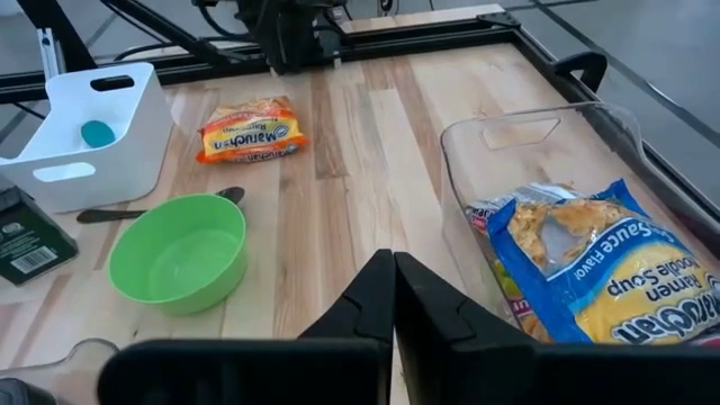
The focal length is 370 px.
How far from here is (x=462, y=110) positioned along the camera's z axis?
510 mm

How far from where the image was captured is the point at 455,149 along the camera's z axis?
0.32 meters

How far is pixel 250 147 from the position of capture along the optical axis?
45.0 centimetres

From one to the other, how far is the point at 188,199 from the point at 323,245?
140mm

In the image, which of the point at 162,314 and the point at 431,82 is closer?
the point at 162,314

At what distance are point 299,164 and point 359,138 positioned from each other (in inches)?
3.41

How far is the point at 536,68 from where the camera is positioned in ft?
1.89

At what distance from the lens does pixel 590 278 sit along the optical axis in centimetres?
20.5

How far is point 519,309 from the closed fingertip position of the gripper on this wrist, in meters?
0.15

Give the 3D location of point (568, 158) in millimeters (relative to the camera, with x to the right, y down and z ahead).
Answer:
(248, -53, 432)

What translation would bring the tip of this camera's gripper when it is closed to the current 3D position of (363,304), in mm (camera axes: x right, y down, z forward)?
(-10, 1, -39)

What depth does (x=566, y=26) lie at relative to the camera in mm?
2581

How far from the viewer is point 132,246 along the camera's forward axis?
13.29 inches

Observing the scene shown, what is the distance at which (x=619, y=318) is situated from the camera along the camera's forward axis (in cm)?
19.0

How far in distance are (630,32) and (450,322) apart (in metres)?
3.22

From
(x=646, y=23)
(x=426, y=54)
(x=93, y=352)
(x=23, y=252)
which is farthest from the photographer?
(x=646, y=23)

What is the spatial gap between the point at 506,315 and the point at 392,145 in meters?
0.27

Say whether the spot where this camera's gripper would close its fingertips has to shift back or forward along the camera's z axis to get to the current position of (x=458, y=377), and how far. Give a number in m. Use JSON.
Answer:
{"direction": "back", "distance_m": 0.054}

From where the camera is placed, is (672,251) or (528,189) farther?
(528,189)

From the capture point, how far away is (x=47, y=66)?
0.53 metres

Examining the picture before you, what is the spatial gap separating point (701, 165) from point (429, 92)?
1.69 meters

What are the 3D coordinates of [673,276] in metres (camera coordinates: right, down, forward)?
(0.174, 0.041, 0.201)

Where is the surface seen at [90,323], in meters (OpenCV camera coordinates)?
(-0.243, 0.109, 0.326)

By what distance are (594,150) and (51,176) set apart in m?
0.61

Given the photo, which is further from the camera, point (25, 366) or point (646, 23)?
point (646, 23)

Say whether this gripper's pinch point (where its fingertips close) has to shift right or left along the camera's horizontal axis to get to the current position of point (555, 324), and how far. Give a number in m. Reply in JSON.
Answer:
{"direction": "right", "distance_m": 0.094}

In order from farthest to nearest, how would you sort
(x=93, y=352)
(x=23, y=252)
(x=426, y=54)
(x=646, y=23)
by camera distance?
(x=646, y=23), (x=426, y=54), (x=23, y=252), (x=93, y=352)
